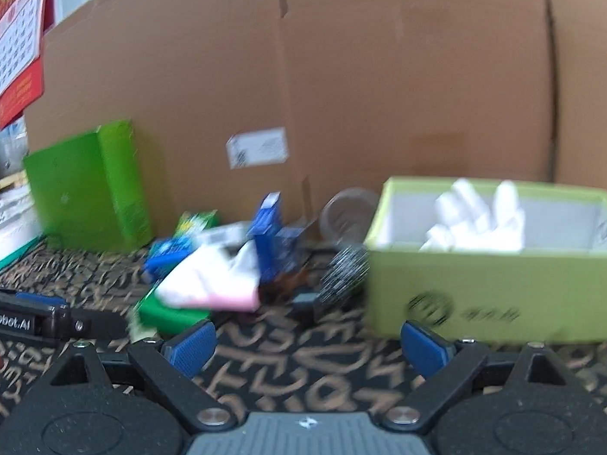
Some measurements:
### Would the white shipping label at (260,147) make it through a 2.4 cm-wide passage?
no

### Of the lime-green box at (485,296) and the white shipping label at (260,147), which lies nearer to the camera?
lime-green box

